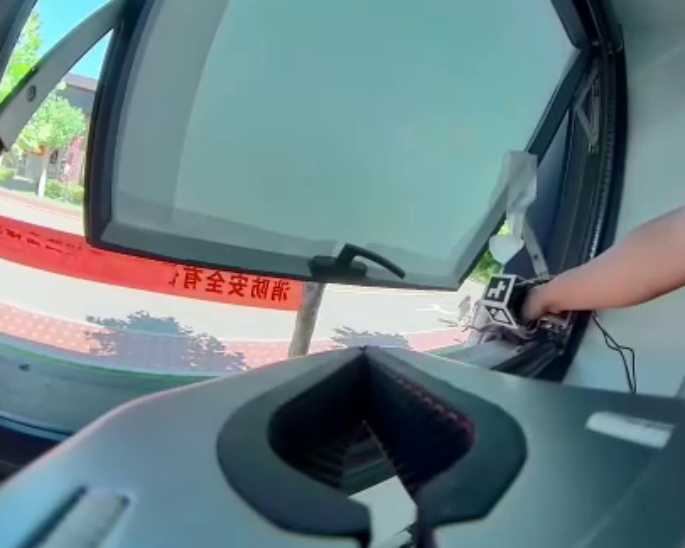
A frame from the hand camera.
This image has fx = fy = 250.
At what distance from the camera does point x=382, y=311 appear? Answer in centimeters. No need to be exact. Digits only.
476
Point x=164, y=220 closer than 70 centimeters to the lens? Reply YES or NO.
YES
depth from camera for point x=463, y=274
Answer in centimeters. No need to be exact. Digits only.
65
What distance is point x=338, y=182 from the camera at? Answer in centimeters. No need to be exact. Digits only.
39
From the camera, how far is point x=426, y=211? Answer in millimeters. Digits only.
500
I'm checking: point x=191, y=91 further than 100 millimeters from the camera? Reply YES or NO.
YES
